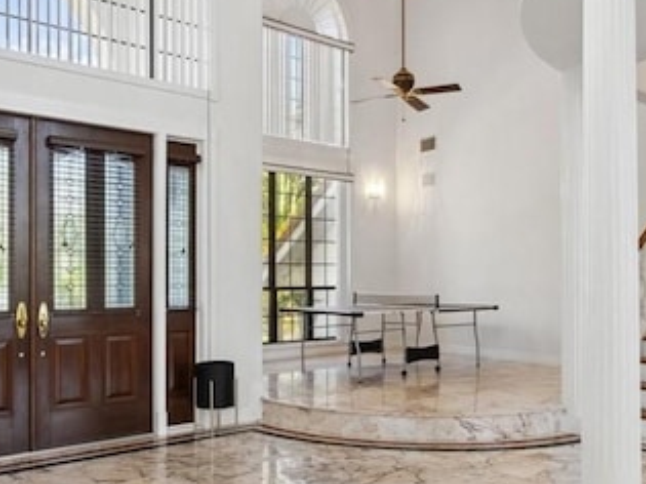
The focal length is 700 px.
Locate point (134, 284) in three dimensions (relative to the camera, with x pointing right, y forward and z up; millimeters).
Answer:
(-1489, 5508, -343)

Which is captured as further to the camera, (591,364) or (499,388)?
(499,388)

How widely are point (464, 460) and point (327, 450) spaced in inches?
40.5

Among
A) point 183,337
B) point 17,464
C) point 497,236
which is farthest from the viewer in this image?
point 497,236

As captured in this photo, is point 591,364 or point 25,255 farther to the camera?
point 25,255

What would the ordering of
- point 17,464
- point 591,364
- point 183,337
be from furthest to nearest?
point 183,337 → point 17,464 → point 591,364

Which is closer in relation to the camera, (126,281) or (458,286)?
(126,281)

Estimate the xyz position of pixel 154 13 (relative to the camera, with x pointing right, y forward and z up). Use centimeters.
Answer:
(-136, 587, 183)

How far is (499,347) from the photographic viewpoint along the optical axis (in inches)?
353

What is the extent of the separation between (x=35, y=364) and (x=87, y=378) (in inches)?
15.9

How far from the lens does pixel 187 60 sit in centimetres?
598

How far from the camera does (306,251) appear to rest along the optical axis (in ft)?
32.4

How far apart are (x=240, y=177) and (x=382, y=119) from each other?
4.98m

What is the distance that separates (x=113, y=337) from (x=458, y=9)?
23.0 ft

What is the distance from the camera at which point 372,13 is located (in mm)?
10645

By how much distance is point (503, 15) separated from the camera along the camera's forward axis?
9344mm

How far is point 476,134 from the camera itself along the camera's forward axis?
31.2 feet

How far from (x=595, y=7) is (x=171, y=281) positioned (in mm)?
3661

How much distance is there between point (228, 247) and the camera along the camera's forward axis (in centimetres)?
593

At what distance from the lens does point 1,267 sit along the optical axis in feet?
16.1

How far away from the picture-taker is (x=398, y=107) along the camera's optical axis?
35.4 ft

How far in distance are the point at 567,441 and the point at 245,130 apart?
3.72 metres

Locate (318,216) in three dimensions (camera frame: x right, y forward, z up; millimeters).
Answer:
(-58, 10080, 344)
